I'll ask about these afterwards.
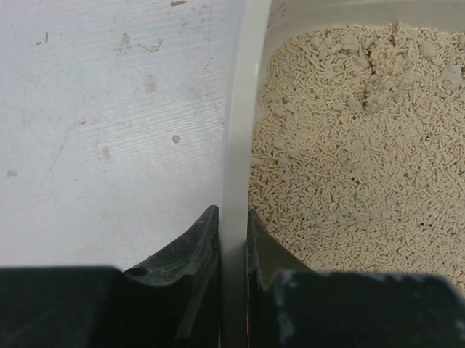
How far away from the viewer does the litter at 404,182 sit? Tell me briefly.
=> The camera is separated from the litter at 404,182 by 181mm.
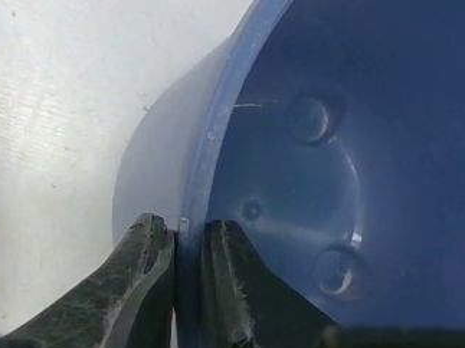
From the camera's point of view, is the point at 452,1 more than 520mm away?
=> No
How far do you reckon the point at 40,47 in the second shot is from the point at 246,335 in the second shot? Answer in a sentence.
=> The distance separating the point at 40,47 in the second shot and the point at 246,335 in the second shot is roughly 360mm.
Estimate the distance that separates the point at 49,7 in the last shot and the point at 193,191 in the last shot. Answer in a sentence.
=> The straight-line distance between the point at 49,7 in the last shot and the point at 193,191 in the last shot is 308mm.
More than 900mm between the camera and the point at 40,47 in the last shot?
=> No
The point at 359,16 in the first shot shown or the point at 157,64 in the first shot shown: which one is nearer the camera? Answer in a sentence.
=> Comparing the point at 359,16 in the first shot shown and the point at 157,64 in the first shot shown, the smaller distance from the camera belongs to the point at 359,16 in the first shot shown.
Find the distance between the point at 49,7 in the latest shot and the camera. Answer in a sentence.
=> The depth of the point at 49,7 in the latest shot is 399mm.
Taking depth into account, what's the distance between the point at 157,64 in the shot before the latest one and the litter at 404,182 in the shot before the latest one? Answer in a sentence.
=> Measured in 3D, the distance from the point at 157,64 in the shot before the latest one to the litter at 404,182 in the shot before the latest one is 203mm.
